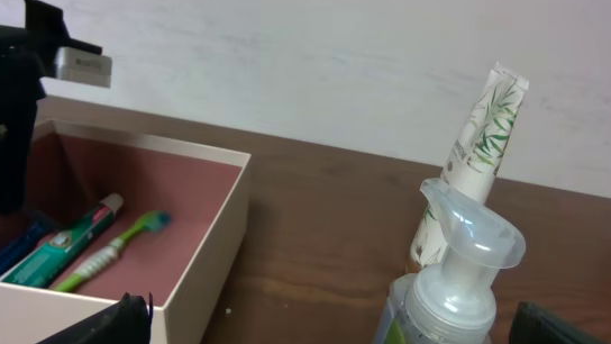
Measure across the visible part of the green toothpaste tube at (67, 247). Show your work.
True size ≈ 2.4 cm
Edge pixels: (56, 234), (74, 256)
Size in pixels = √((74 - 56)² + (256 - 234)²) = 28 px
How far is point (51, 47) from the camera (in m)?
0.235
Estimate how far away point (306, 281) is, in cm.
33.9
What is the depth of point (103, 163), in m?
0.355
